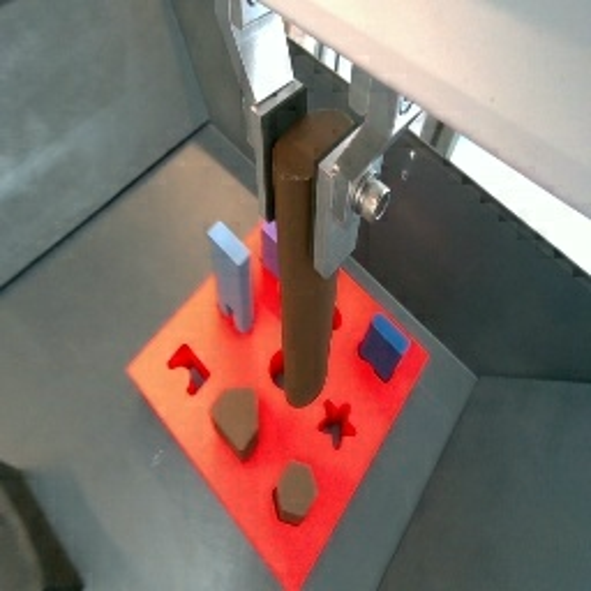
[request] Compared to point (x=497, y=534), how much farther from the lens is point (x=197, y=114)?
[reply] About 26.4 cm.
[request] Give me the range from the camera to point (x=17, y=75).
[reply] Looks like 44.9 cm.
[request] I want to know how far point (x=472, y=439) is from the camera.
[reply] The depth is 39.1 cm.
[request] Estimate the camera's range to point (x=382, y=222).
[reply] Its depth is about 45.5 cm.
